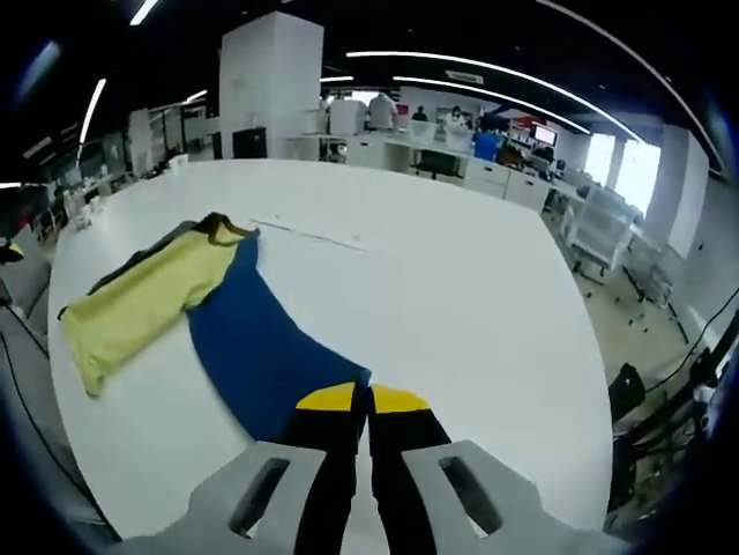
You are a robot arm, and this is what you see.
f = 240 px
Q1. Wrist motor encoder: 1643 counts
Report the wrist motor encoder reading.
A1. 1643 counts

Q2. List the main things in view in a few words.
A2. Garment, white table, gripper, office chairs, desks, pillar, ceiling lights

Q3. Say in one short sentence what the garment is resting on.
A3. The garment is lying on a white table.

Q4. Is it the white table near (463, 301) or the blue sleeve near (260, 353) that's farther from the camera?
A4. the white table

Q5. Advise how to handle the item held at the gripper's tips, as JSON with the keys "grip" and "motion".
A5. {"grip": "pinch the fabric gently but firmly at its edge", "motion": "lift and move slowly so it doesn't bunch up or slip"}

